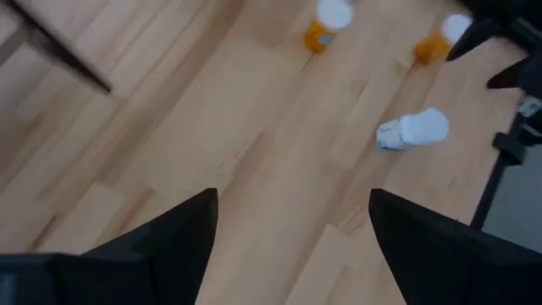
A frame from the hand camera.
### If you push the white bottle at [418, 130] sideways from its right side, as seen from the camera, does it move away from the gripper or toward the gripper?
Toward the gripper

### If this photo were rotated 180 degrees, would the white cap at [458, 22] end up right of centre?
No

